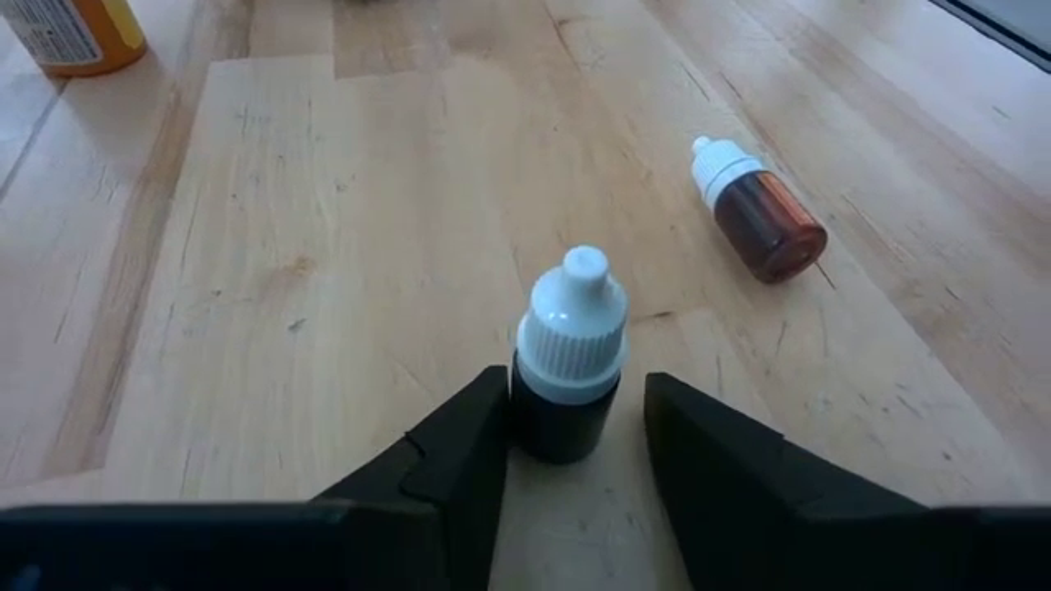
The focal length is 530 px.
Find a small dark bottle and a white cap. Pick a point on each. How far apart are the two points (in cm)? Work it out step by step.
Small dark bottle: at (779, 238), depth: about 12.2 cm
White cap: at (570, 327), depth: about 7.9 cm
Gap across the image: about 5.5 cm
Depth gap = 12.2 - 7.9 = 4.3 cm
Distance = sqrt(gap across the image^2 + depth gap^2) = sqrt(5.5^2 + 4.3^2) = 7.0 cm
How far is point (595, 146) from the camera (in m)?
0.163
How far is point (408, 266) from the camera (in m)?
0.132
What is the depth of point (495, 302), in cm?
12.6
